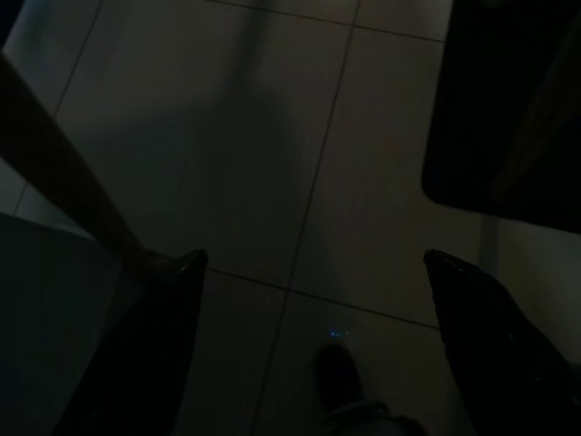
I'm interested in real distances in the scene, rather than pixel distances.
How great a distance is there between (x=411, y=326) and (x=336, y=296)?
0.14 m

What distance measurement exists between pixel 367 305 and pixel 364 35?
57.9cm

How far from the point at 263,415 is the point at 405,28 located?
838 millimetres

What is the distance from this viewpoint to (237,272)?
0.68 m

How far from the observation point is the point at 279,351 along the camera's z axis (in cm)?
65.1

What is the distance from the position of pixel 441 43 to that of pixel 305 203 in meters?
0.47

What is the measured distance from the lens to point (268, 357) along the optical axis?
2.134 ft

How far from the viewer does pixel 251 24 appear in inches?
32.76

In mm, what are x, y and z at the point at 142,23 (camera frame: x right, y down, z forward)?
(-353, -465, 853)

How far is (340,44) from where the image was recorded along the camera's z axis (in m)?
0.80

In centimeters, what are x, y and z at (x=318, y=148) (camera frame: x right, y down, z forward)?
(5.7, -14.3, 74.2)

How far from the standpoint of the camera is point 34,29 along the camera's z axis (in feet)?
2.81

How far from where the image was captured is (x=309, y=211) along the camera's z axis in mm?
711

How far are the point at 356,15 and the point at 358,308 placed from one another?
0.64m

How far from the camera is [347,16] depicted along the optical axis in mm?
810

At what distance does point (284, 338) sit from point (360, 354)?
13.8 centimetres

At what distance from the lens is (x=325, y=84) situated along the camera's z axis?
2.549 ft

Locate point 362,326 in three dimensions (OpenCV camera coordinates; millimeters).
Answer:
(130, 194, 651)
